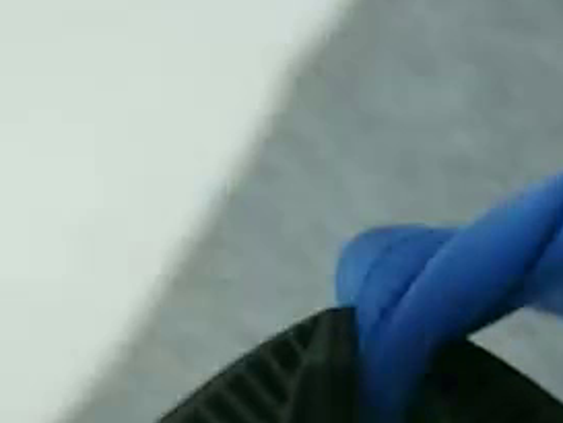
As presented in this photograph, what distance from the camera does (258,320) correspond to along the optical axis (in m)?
0.555

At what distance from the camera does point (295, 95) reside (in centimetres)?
57.4

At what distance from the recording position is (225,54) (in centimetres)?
55.3

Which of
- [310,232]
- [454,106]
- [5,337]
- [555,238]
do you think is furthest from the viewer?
[5,337]

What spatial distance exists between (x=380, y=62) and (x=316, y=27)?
0.059 m

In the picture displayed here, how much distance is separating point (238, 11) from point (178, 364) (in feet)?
0.739

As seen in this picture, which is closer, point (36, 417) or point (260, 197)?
point (260, 197)

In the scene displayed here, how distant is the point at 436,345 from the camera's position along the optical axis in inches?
4.72

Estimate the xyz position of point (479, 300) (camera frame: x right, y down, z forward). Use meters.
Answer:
(0.024, 0.011, 0.113)

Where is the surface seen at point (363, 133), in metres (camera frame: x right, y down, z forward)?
(0.046, -0.044, 0.518)

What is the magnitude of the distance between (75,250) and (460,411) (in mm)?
512

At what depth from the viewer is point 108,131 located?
558 millimetres

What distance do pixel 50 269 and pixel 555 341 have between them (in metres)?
0.335

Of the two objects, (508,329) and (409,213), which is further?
(409,213)

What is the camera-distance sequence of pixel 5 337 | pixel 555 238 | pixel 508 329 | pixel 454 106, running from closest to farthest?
pixel 555 238, pixel 508 329, pixel 454 106, pixel 5 337

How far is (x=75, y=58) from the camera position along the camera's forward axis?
52.2 centimetres

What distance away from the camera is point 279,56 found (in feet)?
1.853

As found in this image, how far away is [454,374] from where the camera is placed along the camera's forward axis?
118 millimetres

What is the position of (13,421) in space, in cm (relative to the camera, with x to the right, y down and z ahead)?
(-17.8, 14.1, 67.1)

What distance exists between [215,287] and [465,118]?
21.3cm

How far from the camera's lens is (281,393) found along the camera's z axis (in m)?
0.116

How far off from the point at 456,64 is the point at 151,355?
11.54 inches

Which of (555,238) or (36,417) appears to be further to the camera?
(36,417)
